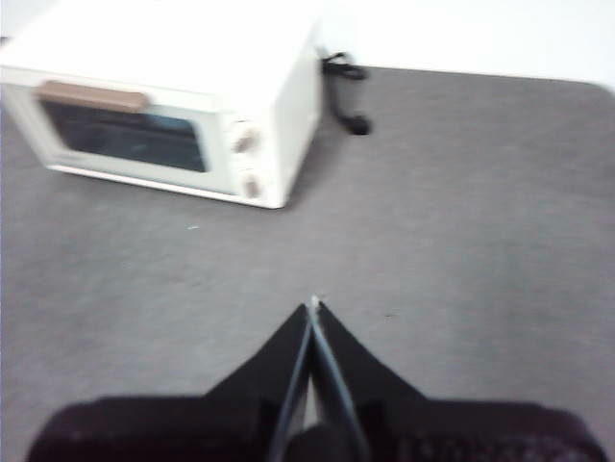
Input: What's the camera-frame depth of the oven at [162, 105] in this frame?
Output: about 494 mm
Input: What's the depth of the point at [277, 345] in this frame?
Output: about 100 mm
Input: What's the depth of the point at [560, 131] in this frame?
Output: about 726 mm
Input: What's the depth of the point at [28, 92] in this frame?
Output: about 529 mm
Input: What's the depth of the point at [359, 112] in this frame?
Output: about 759 mm
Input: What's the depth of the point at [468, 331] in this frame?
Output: about 510 mm
